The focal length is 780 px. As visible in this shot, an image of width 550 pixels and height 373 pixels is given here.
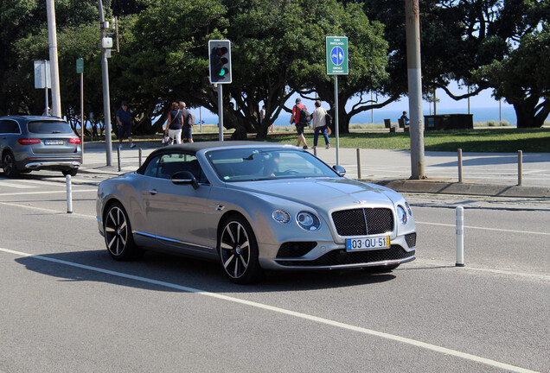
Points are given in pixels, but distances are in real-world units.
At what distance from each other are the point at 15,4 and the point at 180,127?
34.9 metres

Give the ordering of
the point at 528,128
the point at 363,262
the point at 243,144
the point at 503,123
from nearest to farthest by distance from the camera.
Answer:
the point at 363,262
the point at 243,144
the point at 528,128
the point at 503,123

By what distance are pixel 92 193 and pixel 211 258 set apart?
446 inches

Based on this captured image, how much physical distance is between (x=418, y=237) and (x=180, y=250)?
4000mm

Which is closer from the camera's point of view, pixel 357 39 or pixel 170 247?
pixel 170 247

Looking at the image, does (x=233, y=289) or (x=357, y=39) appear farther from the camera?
(x=357, y=39)

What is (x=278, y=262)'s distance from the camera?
7660 millimetres

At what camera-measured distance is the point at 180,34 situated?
125ft

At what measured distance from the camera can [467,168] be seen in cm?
2278

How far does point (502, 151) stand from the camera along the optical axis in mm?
29438

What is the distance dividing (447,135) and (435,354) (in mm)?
35896

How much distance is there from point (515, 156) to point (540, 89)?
5369mm

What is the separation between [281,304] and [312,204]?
109 centimetres

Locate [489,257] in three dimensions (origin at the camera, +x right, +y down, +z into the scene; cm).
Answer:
(262, 87, 957)

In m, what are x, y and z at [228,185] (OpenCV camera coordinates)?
(-0.49, -0.01, 8.36)

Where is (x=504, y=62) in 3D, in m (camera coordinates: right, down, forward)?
(9.57, -5.17, 32.69)

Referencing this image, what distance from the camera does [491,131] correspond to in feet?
145

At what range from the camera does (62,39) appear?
162 feet

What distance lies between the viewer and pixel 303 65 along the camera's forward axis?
38.1m

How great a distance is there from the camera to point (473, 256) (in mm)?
9719

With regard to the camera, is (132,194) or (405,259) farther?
(132,194)

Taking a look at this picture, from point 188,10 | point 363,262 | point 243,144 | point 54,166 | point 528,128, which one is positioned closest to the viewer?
point 363,262

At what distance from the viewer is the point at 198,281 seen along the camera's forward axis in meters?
8.37
